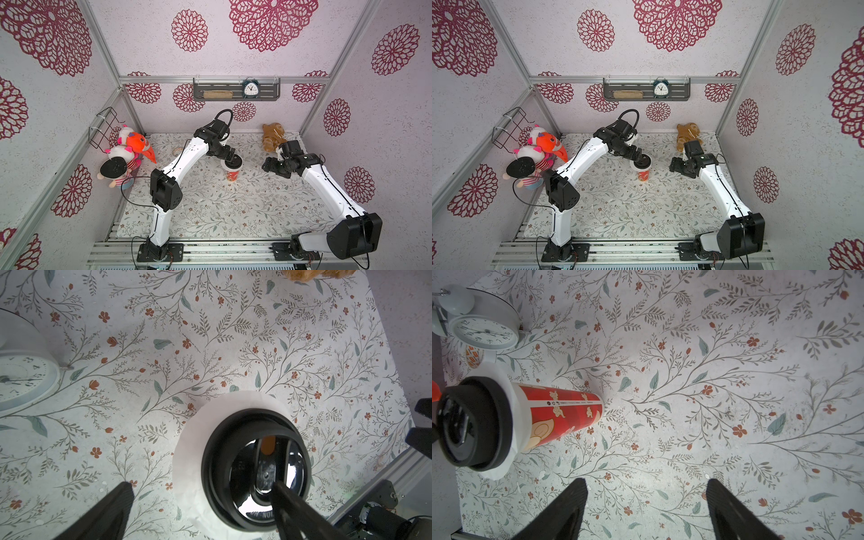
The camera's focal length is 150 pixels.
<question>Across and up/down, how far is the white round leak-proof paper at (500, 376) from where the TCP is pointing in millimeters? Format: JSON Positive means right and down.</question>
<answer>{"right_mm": -148, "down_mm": -42}</answer>
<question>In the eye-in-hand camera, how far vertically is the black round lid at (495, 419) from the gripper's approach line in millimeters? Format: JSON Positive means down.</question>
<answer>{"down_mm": -11}</answer>
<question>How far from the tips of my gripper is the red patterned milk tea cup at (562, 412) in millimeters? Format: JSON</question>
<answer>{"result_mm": 163}</answer>
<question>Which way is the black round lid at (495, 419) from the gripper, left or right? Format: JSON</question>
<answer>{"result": "left"}</answer>
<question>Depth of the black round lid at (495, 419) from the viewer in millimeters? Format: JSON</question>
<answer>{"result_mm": 141}</answer>
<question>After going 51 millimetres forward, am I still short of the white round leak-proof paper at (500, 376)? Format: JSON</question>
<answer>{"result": true}</answer>
